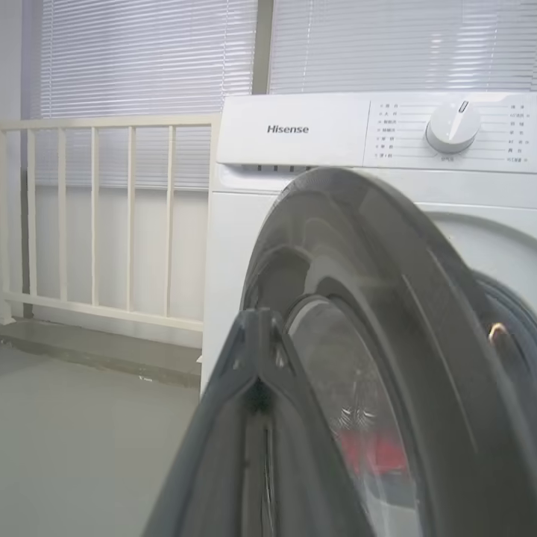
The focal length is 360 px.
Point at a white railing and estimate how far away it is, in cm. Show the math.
Location: (130, 121)
Edge pixels: (104, 117), (108, 317)
Size in the image = sqrt((108 - 104)^2 + (317 - 117)^2) = 200 px
Real size ≈ 74.1 cm
Depth = focal length * real size / size in the image = 360 * 74.1 / 200 = 133.4 cm
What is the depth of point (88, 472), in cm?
90.9
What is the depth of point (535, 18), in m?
1.02
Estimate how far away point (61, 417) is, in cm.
111.2
